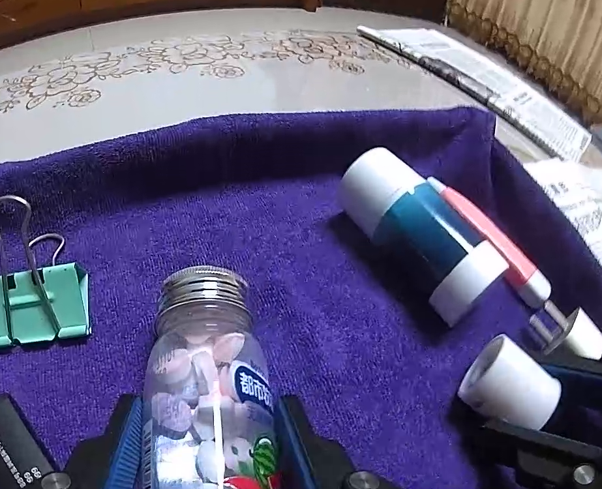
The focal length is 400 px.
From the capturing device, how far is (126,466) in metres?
0.078

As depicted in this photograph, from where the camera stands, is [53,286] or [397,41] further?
[397,41]

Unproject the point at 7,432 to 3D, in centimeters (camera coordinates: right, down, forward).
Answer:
(-8.6, 5.5, 8.6)

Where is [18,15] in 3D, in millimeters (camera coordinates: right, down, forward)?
(-1113, -1073, 1218)

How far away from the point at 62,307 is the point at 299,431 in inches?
3.53

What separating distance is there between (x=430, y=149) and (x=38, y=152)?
22.9 centimetres

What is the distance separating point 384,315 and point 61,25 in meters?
1.901

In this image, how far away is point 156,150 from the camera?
15.9cm

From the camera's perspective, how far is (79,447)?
0.239 feet

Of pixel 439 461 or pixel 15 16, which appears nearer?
pixel 439 461

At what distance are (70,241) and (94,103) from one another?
5.44 inches

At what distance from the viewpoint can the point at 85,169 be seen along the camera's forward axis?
0.481 feet

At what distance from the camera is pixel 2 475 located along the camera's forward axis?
7.7 cm

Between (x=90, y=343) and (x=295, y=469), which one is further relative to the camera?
(x=90, y=343)

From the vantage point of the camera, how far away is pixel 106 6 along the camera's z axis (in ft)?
4.650

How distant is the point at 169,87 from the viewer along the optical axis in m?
0.261

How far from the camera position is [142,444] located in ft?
0.290
